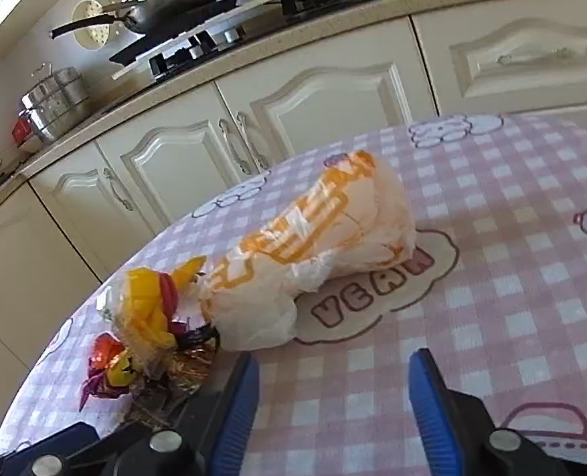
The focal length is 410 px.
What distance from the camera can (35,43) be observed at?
4.802 ft

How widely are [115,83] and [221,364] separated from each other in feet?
5.386

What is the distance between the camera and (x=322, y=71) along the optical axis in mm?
732

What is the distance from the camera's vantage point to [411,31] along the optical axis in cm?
63.7

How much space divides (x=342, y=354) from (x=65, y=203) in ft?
4.167

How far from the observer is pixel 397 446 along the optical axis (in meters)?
0.138

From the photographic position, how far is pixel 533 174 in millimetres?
226

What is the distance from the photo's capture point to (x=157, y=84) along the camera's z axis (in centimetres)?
86.4

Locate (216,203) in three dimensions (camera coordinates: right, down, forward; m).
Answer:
(-0.071, -0.032, 0.376)

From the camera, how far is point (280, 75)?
76.1 centimetres

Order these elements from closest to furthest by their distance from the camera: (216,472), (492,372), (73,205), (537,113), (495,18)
(216,472), (492,372), (495,18), (537,113), (73,205)

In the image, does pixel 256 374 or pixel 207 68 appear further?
pixel 207 68

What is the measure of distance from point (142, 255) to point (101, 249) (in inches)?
41.44

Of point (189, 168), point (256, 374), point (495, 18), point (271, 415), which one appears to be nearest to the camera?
point (256, 374)

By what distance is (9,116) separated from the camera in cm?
157.1

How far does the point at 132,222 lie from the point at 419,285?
109.7 cm

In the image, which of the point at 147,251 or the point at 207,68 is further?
the point at 207,68

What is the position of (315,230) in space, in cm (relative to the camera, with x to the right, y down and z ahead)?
(1.1, -0.4, 20.4)

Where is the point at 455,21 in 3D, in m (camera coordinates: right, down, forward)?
(0.268, -0.379, 0.601)

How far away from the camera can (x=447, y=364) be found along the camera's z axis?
0.513ft

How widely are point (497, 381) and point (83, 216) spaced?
1310 mm

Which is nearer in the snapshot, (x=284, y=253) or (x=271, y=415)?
(x=271, y=415)

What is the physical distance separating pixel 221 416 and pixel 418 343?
11.0 cm
